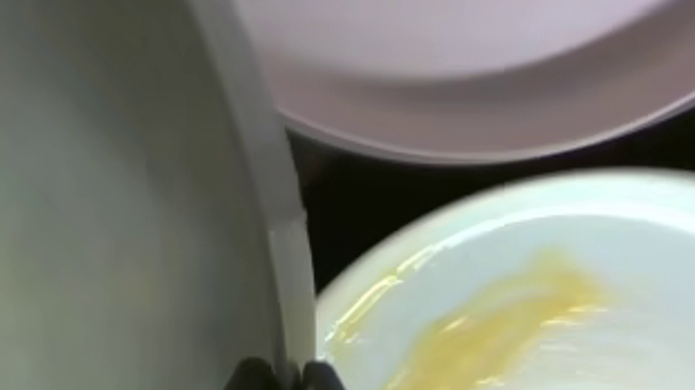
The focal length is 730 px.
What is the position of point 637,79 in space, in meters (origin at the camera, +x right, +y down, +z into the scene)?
(0.070, -0.028, 0.181)

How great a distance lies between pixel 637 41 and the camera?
18.0 centimetres

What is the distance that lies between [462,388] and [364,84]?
86 millimetres

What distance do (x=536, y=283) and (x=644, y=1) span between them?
0.245 feet

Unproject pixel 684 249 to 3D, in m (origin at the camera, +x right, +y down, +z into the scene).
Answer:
(0.082, 0.013, 0.186)

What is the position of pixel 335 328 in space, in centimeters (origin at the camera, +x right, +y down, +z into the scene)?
(-0.4, 3.5, 19.8)

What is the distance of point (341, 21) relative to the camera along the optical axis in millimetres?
181

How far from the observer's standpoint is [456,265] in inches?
7.67

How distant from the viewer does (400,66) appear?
18.4 centimetres

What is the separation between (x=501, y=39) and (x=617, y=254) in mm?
61

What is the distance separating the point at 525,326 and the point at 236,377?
12.6 cm

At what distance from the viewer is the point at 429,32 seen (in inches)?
7.16

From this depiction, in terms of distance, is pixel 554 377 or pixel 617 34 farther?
pixel 554 377

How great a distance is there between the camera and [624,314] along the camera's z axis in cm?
19.5

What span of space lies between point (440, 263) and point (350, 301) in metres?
0.025

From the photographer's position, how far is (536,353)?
0.200 meters

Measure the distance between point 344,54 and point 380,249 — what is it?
0.167 feet

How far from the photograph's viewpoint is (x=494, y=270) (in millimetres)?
195

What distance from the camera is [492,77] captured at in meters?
0.184
